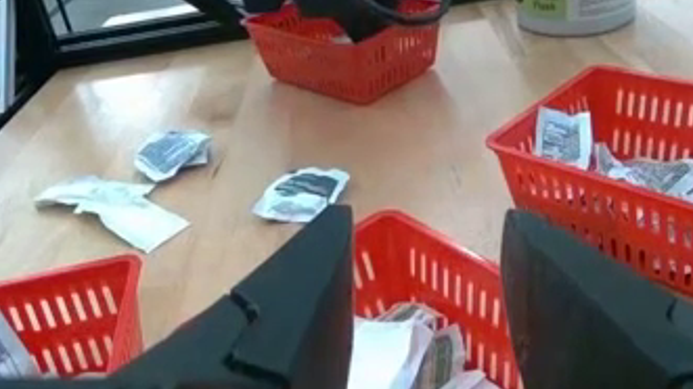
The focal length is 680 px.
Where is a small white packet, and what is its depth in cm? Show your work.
Position in the image: (306, 191)
Edges: (264, 194), (340, 194)
Size in the image = 340 − 264 = 76 px
Real size ≈ 5.0 cm
Distance = focal length × real size ÷ size in the image = 680 × 5.0 ÷ 76 = 44.7 cm
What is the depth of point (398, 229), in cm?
30.3
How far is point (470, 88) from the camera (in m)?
0.544
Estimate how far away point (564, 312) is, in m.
0.082
